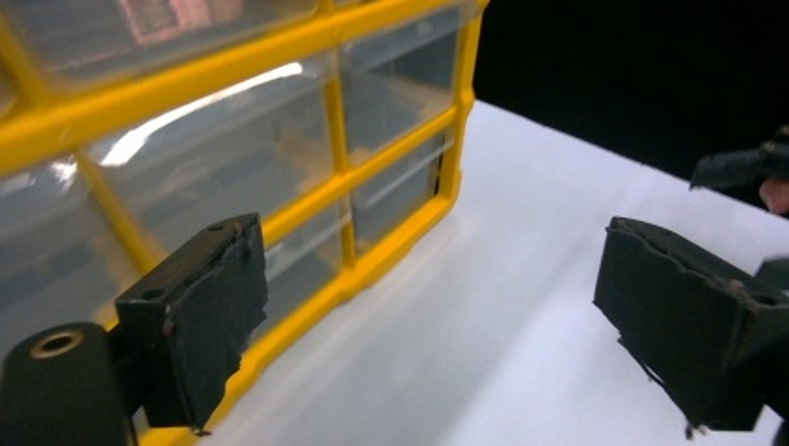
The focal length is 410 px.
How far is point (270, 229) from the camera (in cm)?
22.8
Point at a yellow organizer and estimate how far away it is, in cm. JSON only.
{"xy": [198, 112], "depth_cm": 16.1}
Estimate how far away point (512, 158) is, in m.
0.479
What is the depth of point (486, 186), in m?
0.441
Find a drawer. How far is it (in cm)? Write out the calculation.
Pixel: (213, 162)
Endpoints: (124, 201), (326, 120)
Size in the image = √((326 − 124)² + (201 − 120)²) = 218 px
Real size ≈ 10.8 cm
Depth = focal length × real size ÷ size in the image = 410 × 10.8 ÷ 218 = 20.3 cm
